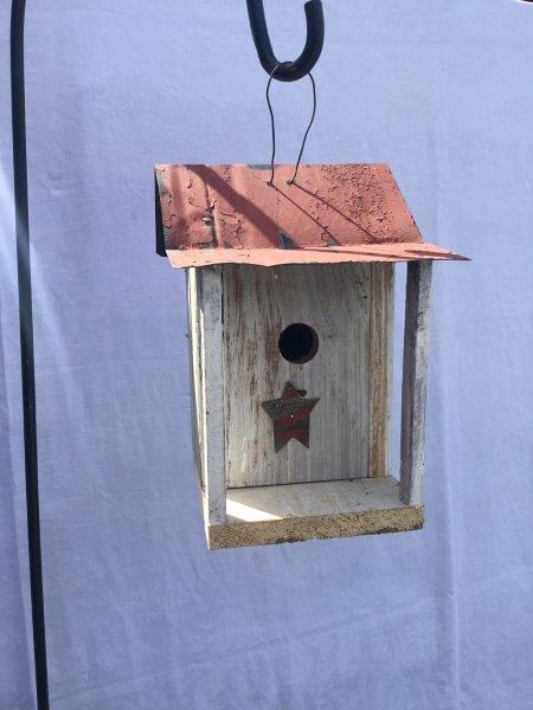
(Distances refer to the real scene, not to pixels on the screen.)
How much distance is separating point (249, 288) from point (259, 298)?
0.7 inches

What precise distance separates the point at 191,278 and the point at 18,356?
59 centimetres

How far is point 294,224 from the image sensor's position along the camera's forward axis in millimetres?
847

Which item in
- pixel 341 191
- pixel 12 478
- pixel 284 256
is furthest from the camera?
pixel 12 478

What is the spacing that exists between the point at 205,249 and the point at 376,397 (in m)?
0.31

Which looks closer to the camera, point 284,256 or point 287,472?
point 284,256

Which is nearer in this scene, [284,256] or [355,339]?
[284,256]

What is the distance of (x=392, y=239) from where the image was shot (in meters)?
0.85

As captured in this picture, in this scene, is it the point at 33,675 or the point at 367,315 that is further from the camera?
the point at 33,675

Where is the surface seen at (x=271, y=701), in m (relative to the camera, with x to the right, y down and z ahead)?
(0.01, 0.81, 1.71)

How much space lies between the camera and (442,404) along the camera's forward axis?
161cm

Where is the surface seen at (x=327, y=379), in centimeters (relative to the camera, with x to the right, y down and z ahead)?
(8, 3, 94)

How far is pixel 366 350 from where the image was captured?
0.94 m

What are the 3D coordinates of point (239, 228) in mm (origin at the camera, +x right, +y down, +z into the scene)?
(-30, -143, 833)

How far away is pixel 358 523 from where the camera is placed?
85cm

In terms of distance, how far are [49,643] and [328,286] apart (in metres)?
1.09

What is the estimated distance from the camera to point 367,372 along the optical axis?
0.94 metres

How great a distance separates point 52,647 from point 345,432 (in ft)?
3.21

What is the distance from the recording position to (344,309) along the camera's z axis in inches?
36.2

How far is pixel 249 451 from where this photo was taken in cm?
93

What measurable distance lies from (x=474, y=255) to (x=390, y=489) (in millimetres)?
830

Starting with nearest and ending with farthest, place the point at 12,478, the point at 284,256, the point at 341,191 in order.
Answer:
1. the point at 284,256
2. the point at 341,191
3. the point at 12,478

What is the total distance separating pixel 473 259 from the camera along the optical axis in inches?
62.5
